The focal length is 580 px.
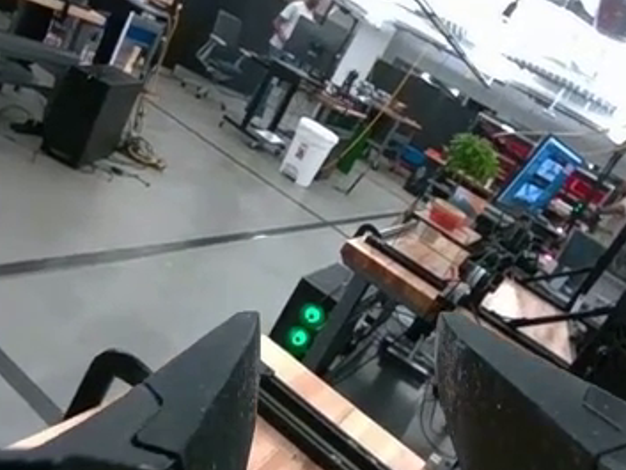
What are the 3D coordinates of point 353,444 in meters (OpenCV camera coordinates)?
(0.055, 0.285, 0.782)

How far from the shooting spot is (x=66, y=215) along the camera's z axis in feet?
9.667

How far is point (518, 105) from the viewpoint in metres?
5.297

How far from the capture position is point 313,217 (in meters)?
5.154

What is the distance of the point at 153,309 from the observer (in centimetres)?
257.8

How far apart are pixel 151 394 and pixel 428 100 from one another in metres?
5.815

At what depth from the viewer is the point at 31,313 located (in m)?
2.121

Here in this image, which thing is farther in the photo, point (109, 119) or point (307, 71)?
point (307, 71)

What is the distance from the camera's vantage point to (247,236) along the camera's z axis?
397.2cm

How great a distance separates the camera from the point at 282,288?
3518 millimetres

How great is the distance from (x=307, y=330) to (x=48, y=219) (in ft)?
4.718

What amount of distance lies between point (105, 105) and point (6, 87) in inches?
42.40

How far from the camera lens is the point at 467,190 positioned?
7.106 feet

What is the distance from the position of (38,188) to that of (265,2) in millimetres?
3603

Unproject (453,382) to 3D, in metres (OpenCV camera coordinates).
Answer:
(0.023, 0.024, 0.095)

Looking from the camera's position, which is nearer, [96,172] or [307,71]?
[96,172]

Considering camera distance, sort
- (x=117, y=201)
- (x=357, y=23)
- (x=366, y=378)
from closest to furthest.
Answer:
(x=366, y=378) → (x=117, y=201) → (x=357, y=23)

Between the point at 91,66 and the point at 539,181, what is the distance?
2738 mm

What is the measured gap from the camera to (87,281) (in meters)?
2.515

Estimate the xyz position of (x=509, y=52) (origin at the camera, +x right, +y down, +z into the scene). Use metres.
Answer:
(1.770, -1.645, 5.194)

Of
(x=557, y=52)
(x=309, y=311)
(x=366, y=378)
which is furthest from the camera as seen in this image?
(x=557, y=52)

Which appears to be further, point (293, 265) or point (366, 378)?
point (293, 265)

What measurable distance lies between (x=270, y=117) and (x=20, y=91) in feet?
8.689
